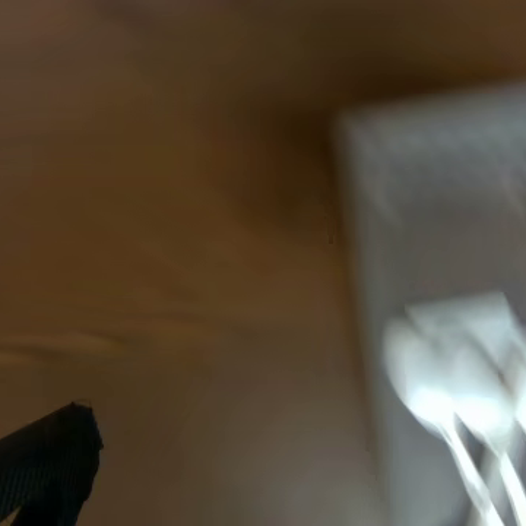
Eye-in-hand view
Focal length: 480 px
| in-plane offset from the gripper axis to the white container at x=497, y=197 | right by 4.6 inches, down by 0.9 inches |
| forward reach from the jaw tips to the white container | 8.6 inches |
